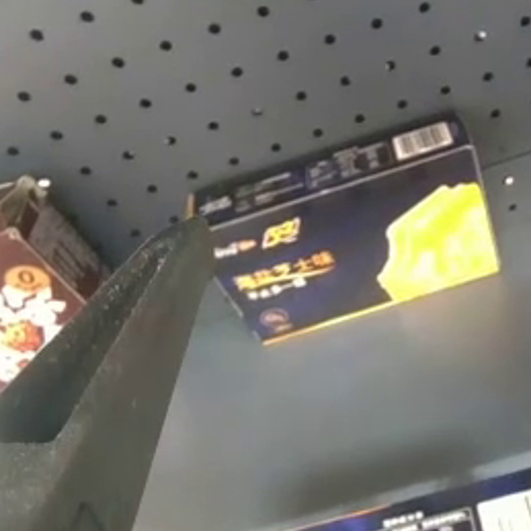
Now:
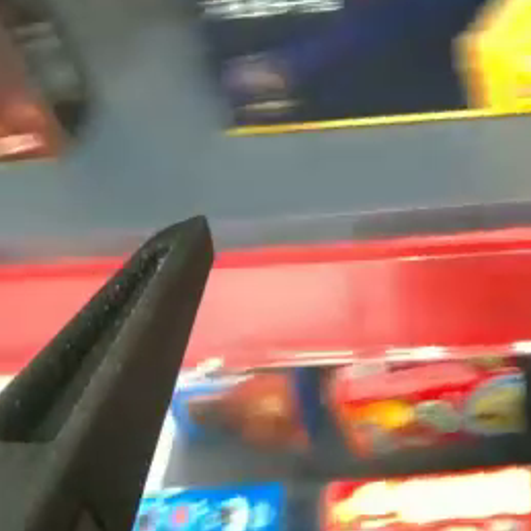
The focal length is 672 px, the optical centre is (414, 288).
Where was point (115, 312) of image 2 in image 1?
on the gripper
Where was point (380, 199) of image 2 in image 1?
out of view
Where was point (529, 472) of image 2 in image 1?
out of view
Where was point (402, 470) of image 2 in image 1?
out of view
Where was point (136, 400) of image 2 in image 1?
on the gripper
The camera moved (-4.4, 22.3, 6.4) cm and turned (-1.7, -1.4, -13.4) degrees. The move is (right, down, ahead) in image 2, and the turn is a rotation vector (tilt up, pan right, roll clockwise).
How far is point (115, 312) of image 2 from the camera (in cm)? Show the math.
Same point in image 1: it moves with the camera, so can't triangulate
Depth by eye ≈ 9.9 cm
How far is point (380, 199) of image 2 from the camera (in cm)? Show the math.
Same point in image 1: out of view, so can't triangulate
Depth by eye ≈ 22.3 cm
